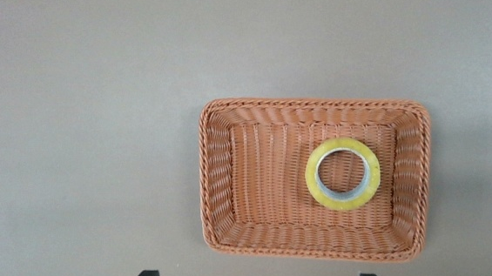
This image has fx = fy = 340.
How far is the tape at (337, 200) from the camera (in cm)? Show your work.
Physical size: about 11.2 cm
Opposite edges: (305, 174), (380, 174)
Apparent size = 380 - 305 = 75 px
Distance = focal length * physical size / apparent size = 340 * 11.2 / 75 = 50.8 cm
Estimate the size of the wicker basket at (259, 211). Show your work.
Physical size: about 34.2 cm
Opposite edges: (200, 178), (428, 181)
Apparent size = sqrt((428 - 200)^2 + (181 - 178)^2) = 228 px
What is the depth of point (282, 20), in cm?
54.4
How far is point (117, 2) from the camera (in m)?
0.567
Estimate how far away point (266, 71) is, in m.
0.556
